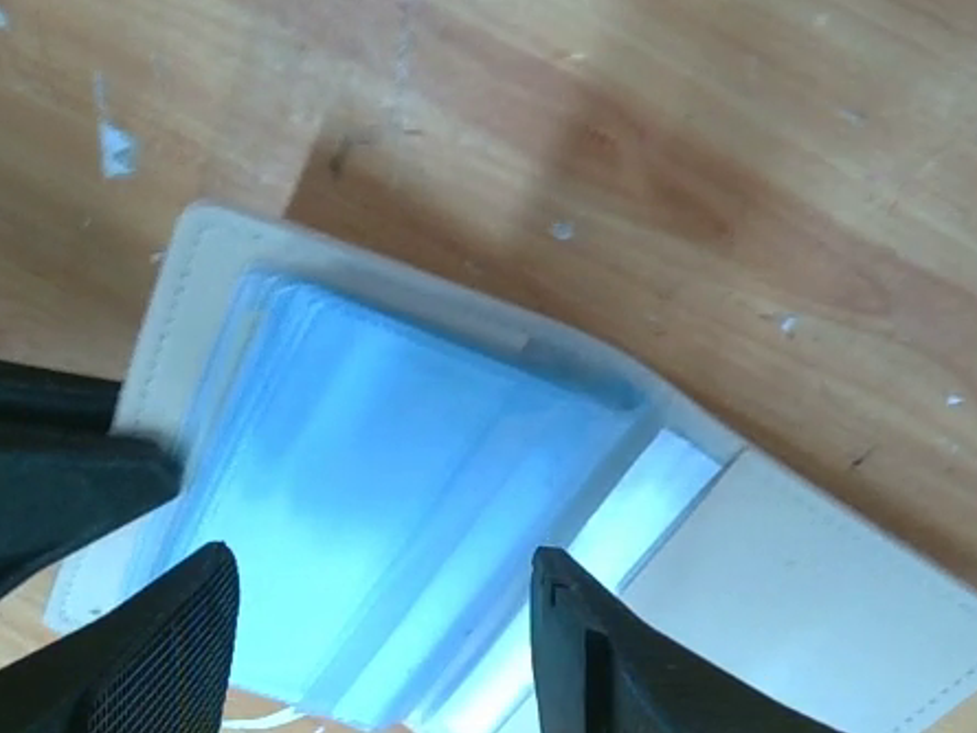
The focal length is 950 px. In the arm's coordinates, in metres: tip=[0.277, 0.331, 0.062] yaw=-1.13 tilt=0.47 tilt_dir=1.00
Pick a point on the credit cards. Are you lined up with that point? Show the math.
Credit cards: pixel (400, 497)
Going straight down, the gripper lands at: (414, 513)
Offset right in the image ≈ -0.002 m
Offset up in the image ≈ 0.003 m
Image right, in the arm's axes = (cos(yaw), sin(yaw)) = (cos(-1.13), sin(-1.13)) = (0.427, -0.904)
Image up, in the arm's axes = (-sin(yaw), cos(yaw)) = (0.904, 0.427)
Move = offset right × image right + offset up × image up = -0.002 × (0.427, -0.904) + 0.003 × (0.904, 0.427) = (0.002, 0.003) m
Goal = tip + move = (0.277, 0.331) + (0.002, 0.003) = (0.279, 0.334) m
Length of the move = √(0.002² + 0.003²) = 0.004 m
Lined up (within 0.02 m)? 0.004 < 0.02, so yes
